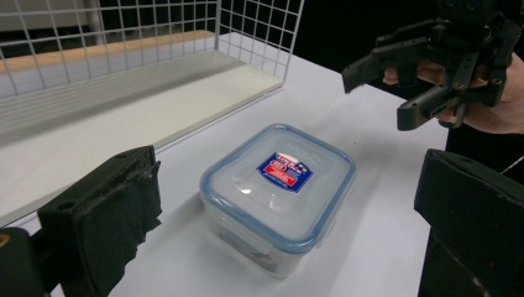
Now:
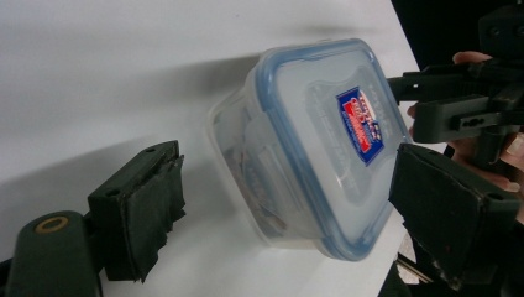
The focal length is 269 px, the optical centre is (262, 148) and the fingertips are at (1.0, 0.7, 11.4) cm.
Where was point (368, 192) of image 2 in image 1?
[305, 205]
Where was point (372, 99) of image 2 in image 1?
[292, 151]
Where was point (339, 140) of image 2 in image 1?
[266, 190]
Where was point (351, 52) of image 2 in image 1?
[266, 136]
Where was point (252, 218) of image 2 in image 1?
[257, 265]
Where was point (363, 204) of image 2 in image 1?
[303, 213]
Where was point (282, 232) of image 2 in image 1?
[272, 261]
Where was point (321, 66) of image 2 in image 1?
[242, 158]
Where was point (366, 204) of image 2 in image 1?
[305, 213]
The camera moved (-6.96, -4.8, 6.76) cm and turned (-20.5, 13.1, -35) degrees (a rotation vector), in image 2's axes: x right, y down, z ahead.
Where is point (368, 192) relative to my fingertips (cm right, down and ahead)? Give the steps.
Same point in image 1: (305, 205)
Lens distortion: small
Without the rotation = (305, 205) rotated by (20.5, -13.1, 35) degrees = (235, 109)
Disparity in x = 235 - 368 = -133 px
Pixels from centre = 235 - 262 = -27 px
Depth = (focal length × move right - pixels from centre × move ahead) / disparity = (269 × (-6.96) - (-27) × 6.76) / (-133) = (-1872.24 - (-182.52)) / (-133) = -1689.72 / (-133) = 12.7 cm
Right of the camera = (x - centre x) × depth / focal length = (368 - 262) × 12.7 / 269 = 5.0 cm
Down from the camera = (y - centre y) × depth / focal length = (192 - 148) × 12.7 / 269 = 2.1 cm
Offset = (right, down, depth) - fingertips = (5.0, 2.1, 12.7) - (1.0, 0.7, 11.4) = (4.0, 1.4, 1.3) cm
Between the fingers? maybe
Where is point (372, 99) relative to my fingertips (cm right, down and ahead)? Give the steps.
Same point in image 1: (292, 151)
Lens distortion: small
Without the rotation = (292, 151) rotated by (20.5, -13.1, 35) degrees = (256, 56)
Disparity in x = 256 - 372 = -116 px
Pixels from centre = 256 - 262 = -6 px
Depth = (focal length × move right - pixels from centre × move ahead) / disparity = (269 × (-6.96) - (-6) × 6.76) / (-116) = (-1872.24 - (-40.56)) / (-116) = -1831.68 / (-116) = 15.8 cm
Right of the camera = (x - centre x) × depth / focal length = (372 - 262) × 15.8 / 269 = 6.5 cm
Down from the camera = (y - centre y) × depth / focal length = (99 - 148) × 15.8 / 269 = -2.9 cm
Offset = (right, down, depth) - fingertips = (6.5, -2.9, 15.8) - (1.0, 0.7, 11.4) = (5.5, -3.6, 4.4) cm
Between the fingers? no
